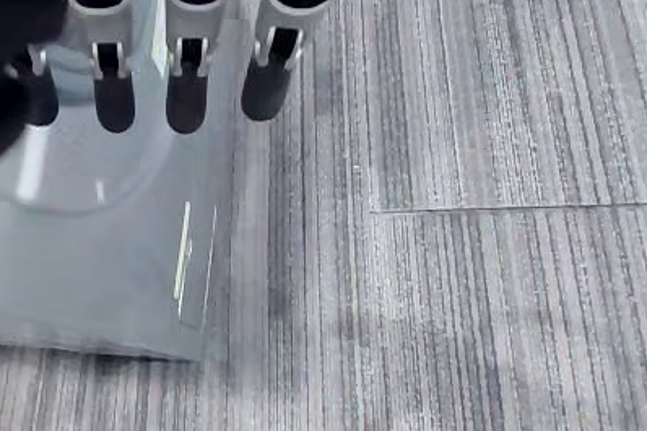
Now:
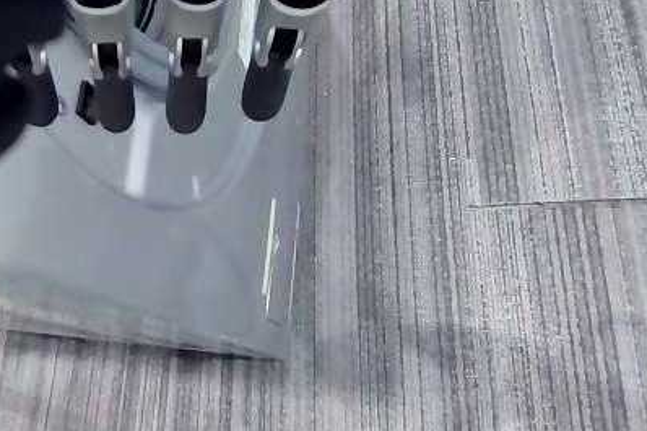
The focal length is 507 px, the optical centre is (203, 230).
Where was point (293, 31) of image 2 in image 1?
on the gripper
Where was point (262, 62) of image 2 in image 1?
on the gripper
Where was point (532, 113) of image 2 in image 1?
on the gripper
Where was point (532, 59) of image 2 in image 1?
on the gripper
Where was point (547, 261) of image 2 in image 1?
on the gripper
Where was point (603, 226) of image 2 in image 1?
on the gripper
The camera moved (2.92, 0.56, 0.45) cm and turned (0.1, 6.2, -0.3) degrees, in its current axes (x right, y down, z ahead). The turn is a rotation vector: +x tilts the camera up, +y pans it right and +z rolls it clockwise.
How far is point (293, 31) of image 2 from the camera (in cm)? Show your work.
In image 1: it moves with the camera, so can't triangulate
Depth by eye: about 13.9 cm
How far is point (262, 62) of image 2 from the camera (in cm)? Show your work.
In image 1: it moves with the camera, so can't triangulate
Depth by eye: about 15.4 cm
